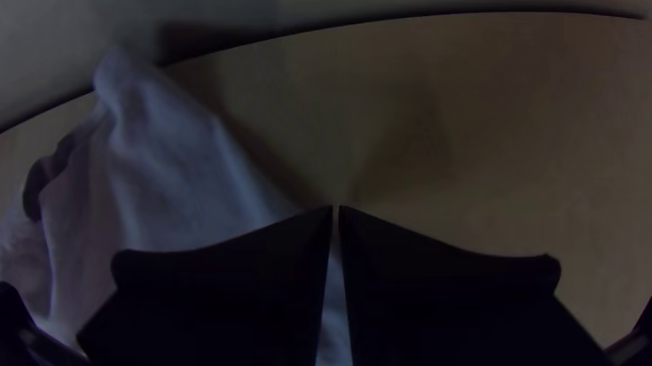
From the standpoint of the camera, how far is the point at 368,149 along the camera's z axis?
5.04 inches

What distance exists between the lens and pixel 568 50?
12.8 cm

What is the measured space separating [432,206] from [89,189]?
6.90 inches

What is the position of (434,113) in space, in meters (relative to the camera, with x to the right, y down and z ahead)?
(0.049, -0.030, 0.128)

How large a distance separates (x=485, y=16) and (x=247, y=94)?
135mm

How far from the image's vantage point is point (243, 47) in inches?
5.41

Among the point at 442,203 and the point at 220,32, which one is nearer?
the point at 442,203

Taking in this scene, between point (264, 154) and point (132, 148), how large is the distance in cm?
7.0

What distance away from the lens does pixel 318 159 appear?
0.128m

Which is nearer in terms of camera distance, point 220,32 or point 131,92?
point 131,92

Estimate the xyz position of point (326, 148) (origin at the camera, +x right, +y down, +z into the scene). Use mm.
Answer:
(0, -15, 129)

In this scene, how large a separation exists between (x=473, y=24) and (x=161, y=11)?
165mm

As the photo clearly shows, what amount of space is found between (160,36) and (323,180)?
121mm

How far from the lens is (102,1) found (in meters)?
0.099

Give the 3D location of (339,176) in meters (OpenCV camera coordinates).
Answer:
(0.006, -0.003, 0.127)

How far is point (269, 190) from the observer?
12.7cm

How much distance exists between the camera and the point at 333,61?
13.3cm

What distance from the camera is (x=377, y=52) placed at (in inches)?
5.24

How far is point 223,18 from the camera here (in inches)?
5.37

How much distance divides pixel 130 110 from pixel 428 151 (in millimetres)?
143
